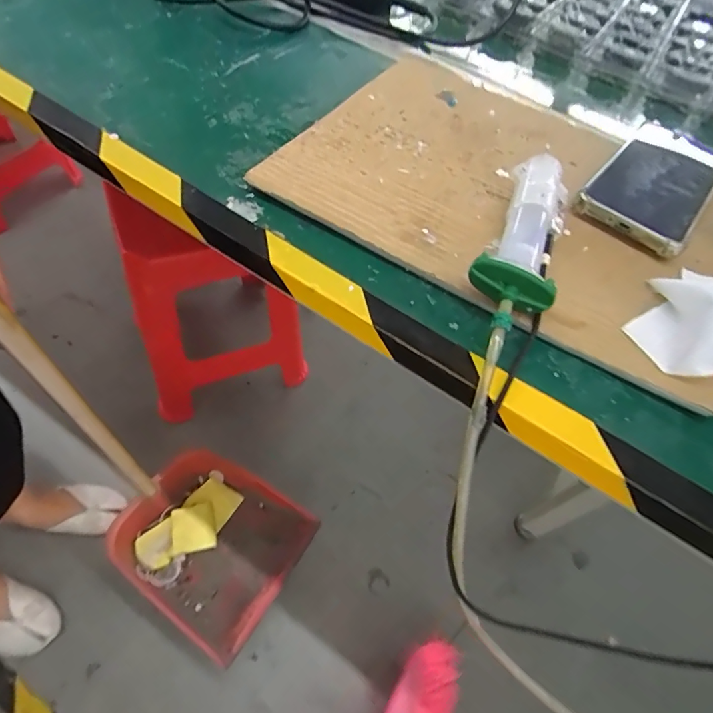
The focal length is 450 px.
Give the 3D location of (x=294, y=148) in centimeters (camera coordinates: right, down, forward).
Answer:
(-4.6, -15.7, 34.2)

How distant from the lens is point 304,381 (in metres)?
1.137

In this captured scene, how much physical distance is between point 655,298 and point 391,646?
0.777 m

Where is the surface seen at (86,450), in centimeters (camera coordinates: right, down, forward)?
(-56.5, 19.7, 94.7)

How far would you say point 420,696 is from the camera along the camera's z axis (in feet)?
2.339

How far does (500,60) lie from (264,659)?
983 millimetres

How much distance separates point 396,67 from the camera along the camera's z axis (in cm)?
44.6

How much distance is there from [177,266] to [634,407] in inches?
25.31

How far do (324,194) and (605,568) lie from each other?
0.980 metres

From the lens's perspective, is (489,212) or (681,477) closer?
(681,477)

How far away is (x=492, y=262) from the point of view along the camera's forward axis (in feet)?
0.845

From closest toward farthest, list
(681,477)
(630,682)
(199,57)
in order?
(681,477) < (199,57) < (630,682)

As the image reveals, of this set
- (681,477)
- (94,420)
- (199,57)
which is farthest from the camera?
(94,420)

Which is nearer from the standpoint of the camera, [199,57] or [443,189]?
[443,189]

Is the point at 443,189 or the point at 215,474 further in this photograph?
the point at 215,474

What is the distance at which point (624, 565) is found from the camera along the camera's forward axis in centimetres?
91.1

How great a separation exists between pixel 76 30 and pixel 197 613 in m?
0.764

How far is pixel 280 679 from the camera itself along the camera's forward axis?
0.777 m

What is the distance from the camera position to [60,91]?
0.356 metres

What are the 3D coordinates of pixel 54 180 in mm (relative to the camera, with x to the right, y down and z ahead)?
(-892, -520, 1336)

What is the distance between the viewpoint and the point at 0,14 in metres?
0.405

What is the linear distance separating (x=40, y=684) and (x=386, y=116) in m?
0.965

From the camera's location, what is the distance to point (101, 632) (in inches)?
30.54
